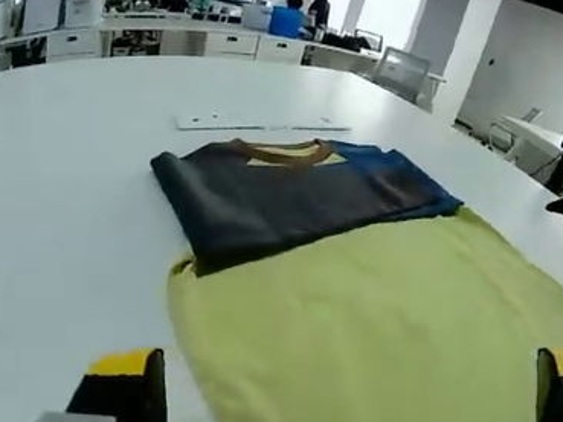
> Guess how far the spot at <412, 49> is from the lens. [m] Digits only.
3.879
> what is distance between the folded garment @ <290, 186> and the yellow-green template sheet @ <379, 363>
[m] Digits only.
0.200
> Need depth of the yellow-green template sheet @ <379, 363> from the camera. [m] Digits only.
0.177
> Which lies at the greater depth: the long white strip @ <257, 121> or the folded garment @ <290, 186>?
long white strip
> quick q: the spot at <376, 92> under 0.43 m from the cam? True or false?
False.
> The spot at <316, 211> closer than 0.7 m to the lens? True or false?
True.
